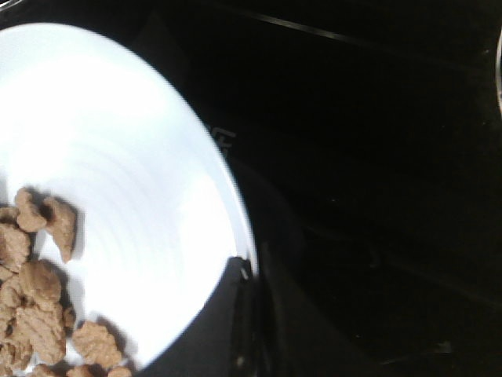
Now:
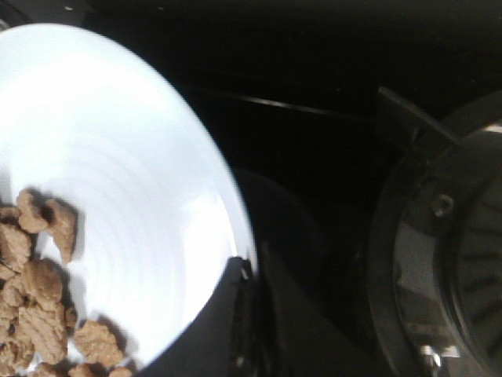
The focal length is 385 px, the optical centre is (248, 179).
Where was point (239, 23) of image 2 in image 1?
out of view
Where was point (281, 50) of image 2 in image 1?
out of view
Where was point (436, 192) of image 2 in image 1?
out of view
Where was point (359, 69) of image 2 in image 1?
out of view
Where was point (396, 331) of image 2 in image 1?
out of view
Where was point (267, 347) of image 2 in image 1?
on the gripper
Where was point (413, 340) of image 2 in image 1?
out of view
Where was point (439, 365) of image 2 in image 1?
out of view
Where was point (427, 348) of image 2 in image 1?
out of view
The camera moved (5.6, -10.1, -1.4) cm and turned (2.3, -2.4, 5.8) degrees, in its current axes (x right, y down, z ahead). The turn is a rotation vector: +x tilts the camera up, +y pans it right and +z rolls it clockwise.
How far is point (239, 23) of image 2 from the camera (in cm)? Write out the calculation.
Match in image 1: out of view, so can't triangulate
Depth ≈ 25.3 cm
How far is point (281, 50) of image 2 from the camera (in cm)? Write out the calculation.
Match in image 1: out of view, so can't triangulate
Depth ≈ 23.9 cm
